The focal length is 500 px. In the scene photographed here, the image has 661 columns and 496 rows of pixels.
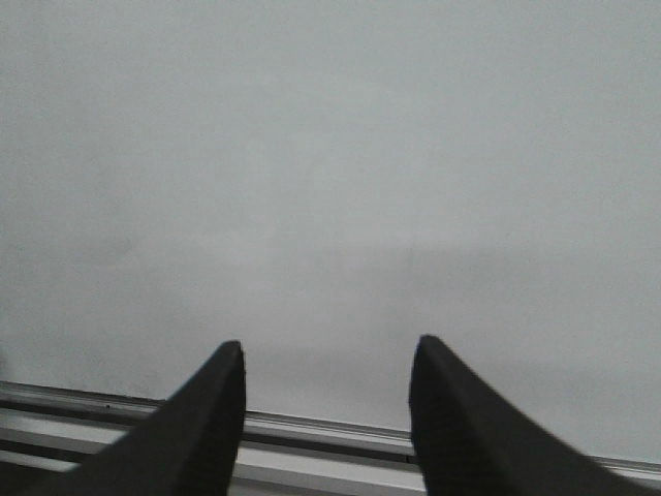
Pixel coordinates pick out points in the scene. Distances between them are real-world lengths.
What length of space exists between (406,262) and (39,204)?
0.224 meters

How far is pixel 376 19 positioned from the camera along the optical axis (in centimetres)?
21.3

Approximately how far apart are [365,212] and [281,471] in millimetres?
229

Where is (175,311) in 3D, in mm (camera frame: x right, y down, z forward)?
(-104, 48, 329)

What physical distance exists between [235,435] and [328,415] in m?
0.260

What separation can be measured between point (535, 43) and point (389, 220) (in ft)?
0.336

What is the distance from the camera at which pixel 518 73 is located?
21.0cm

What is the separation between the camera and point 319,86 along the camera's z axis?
233 mm

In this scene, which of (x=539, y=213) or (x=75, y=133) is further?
(x=75, y=133)

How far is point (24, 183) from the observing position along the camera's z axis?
0.305 meters

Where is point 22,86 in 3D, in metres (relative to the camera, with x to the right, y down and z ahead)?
(-0.166, -0.080, 0.270)

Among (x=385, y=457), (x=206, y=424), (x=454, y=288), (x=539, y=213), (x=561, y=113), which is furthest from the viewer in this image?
(x=385, y=457)

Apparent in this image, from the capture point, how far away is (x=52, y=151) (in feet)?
0.943

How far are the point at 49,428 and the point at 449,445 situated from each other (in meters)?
0.456

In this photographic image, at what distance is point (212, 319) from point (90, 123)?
0.136 m

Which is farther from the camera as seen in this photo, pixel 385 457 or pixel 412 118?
pixel 385 457

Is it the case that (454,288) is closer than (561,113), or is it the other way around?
(561,113)

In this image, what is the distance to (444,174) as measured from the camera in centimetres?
24.0

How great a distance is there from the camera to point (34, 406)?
1.424 feet

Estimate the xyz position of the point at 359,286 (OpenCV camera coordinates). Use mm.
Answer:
(14, 28, 285)

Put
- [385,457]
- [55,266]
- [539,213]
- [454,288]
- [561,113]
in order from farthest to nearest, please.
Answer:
[385,457], [55,266], [454,288], [539,213], [561,113]

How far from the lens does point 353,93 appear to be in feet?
0.757

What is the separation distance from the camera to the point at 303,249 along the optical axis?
0.922 ft
